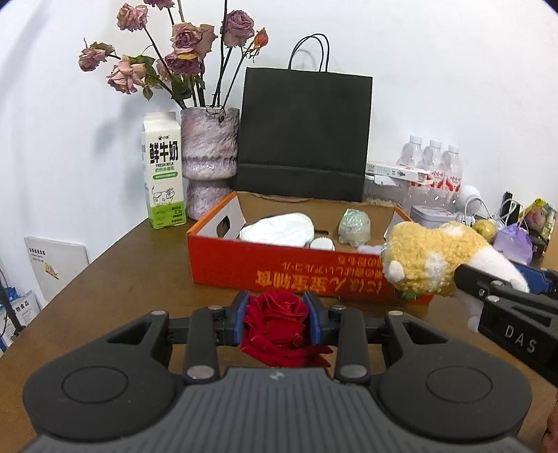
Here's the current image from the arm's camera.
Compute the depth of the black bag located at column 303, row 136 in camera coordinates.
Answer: 47.4 cm.
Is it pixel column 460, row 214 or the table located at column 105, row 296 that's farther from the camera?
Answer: Farther: pixel column 460, row 214
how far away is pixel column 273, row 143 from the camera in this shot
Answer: Its depth is about 48.3 cm.
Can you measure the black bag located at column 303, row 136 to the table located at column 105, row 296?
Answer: About 43.1 cm apart.
